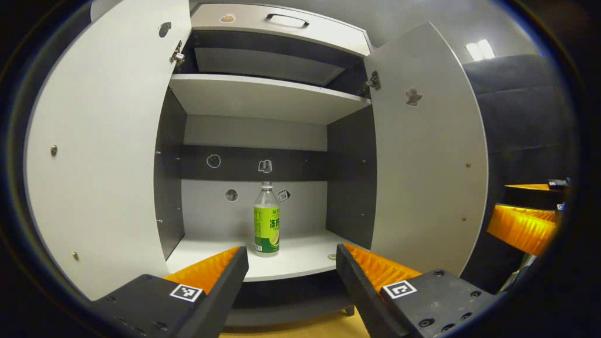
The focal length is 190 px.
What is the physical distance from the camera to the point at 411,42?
10.55 inches

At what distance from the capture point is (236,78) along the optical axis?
33.4cm

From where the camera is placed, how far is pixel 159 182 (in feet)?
0.994

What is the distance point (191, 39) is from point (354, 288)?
1.943ft

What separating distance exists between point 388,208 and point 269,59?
0.569m

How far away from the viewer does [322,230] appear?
665 millimetres

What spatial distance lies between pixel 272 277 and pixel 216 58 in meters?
0.681

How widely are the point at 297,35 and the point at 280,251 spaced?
65.0cm

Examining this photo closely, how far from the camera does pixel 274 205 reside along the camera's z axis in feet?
1.401

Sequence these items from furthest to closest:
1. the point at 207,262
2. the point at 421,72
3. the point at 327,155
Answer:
1. the point at 327,155
2. the point at 421,72
3. the point at 207,262

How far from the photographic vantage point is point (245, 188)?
1.867ft

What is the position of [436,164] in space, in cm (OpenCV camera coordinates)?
(24.5, -0.5, 27.2)

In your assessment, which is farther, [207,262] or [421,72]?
[421,72]

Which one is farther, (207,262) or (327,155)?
(327,155)

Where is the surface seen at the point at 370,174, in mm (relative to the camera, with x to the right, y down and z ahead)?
(179, 18, 460)

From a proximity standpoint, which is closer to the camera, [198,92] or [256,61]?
[198,92]

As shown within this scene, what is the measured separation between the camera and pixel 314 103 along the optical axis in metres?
0.473

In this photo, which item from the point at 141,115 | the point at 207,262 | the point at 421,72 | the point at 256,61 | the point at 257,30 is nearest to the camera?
the point at 207,262

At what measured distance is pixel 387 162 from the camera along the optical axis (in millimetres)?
395

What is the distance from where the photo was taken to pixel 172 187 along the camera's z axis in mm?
402

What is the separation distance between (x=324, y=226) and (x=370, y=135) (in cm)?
41.2

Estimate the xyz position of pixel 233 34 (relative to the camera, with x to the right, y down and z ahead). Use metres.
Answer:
(-0.160, -0.378, 0.329)

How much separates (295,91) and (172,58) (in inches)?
11.30
